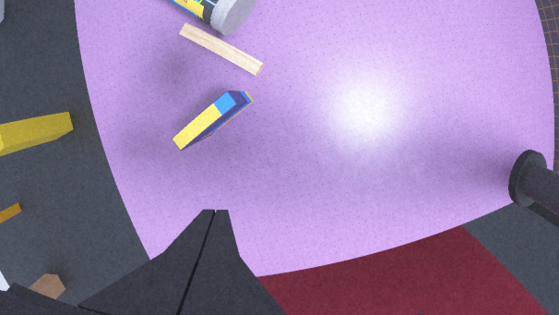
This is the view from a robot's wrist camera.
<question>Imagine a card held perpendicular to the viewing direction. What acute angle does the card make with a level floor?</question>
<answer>14 deg</answer>
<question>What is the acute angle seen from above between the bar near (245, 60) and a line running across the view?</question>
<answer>32 deg</answer>
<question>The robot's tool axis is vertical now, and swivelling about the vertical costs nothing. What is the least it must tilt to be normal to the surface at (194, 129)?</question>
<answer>1 deg</answer>
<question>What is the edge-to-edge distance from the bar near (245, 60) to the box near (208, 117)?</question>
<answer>20 mm</answer>
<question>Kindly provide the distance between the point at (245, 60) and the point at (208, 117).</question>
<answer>91 mm</answer>
